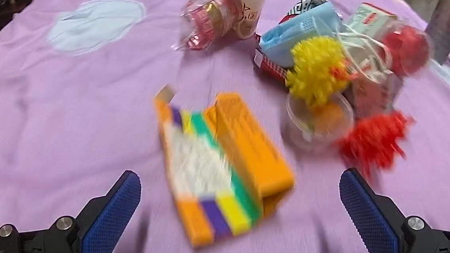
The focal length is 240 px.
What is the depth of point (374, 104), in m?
0.191
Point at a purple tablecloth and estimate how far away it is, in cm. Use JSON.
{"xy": [44, 106], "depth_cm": 17.7}
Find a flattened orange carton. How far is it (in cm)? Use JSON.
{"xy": [218, 162], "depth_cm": 14.6}
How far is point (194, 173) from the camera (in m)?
0.134
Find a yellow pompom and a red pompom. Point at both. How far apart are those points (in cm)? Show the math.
Yellow pompom: at (316, 71), depth ~ 15.4 cm
Red pompom: at (374, 139), depth ~ 14.0 cm
Gap across the image ~ 5.8 cm
Depth gap = 15.4 - 14.0 = 1.4 cm
Total distance = sqrt(gap across the image**2 + depth gap**2) = sqrt(5.8**2 + 1.4**2) = 6.0 cm
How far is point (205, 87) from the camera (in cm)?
22.3
